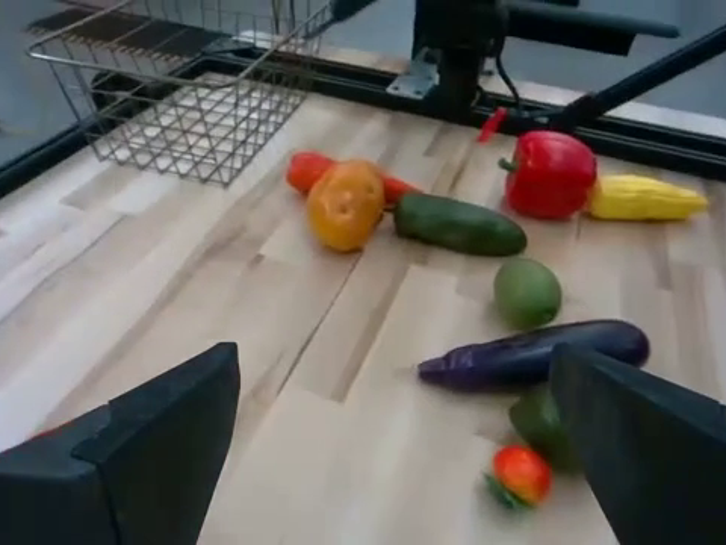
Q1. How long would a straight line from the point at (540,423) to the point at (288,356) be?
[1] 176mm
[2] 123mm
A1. 1

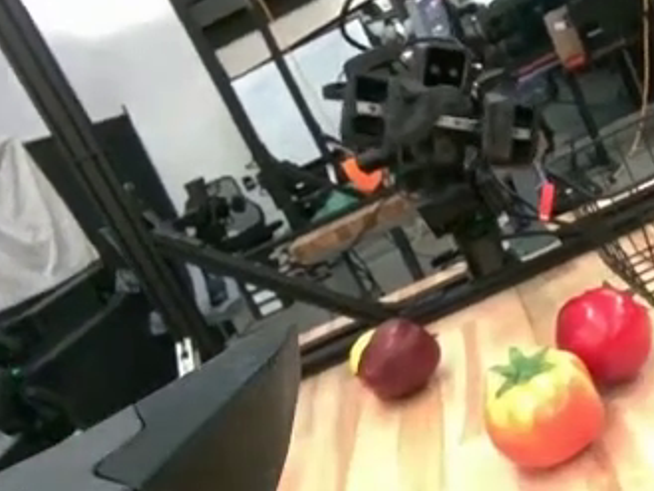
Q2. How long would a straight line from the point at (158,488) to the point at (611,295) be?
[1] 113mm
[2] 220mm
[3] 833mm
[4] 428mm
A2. 4

